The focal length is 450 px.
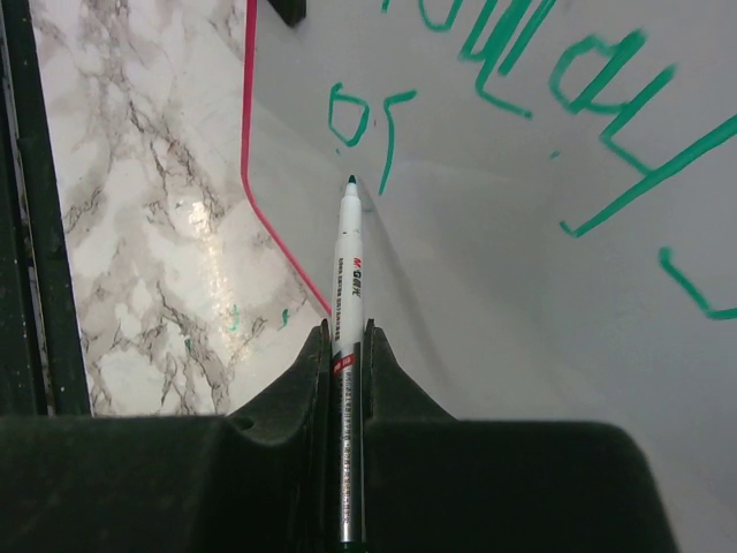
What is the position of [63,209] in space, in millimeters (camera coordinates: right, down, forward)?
(-230, -52, 334)

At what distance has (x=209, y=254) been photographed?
32.5 cm

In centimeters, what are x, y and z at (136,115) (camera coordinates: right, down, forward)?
(-18.4, -12.7, 35.0)

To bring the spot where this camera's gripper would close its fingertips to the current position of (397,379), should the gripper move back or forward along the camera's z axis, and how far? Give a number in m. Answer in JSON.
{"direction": "back", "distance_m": 0.052}

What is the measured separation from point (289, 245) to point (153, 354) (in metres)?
0.12

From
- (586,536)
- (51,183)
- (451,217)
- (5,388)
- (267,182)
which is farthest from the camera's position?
(51,183)

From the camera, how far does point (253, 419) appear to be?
0.07m

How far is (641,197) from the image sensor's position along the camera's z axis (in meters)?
0.11

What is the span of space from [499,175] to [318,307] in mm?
199

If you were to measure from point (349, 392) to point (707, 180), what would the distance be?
89 mm

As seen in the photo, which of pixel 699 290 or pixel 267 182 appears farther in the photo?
pixel 267 182

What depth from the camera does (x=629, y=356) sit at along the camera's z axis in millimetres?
133

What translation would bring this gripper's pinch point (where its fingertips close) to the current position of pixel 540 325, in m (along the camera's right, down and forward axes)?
(0.064, -0.004, 0.006)

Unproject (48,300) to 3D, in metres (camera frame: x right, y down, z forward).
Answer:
(-0.234, 0.015, 0.324)

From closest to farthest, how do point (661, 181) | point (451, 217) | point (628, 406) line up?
point (661, 181) → point (628, 406) → point (451, 217)

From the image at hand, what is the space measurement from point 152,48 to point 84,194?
132 millimetres

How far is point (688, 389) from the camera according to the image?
0.12 metres

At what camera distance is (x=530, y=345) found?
164mm

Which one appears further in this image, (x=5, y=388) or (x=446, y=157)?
(x=5, y=388)

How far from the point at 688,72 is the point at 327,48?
12.4cm

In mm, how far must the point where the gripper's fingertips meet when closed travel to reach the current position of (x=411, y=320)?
77

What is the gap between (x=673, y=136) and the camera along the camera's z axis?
0.10 metres

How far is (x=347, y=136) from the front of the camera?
19.0cm

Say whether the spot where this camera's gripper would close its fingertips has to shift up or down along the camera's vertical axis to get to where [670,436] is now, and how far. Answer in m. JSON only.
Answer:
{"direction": "down", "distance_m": 0.028}

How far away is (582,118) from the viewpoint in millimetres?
110

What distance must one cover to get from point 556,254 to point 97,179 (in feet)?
1.11
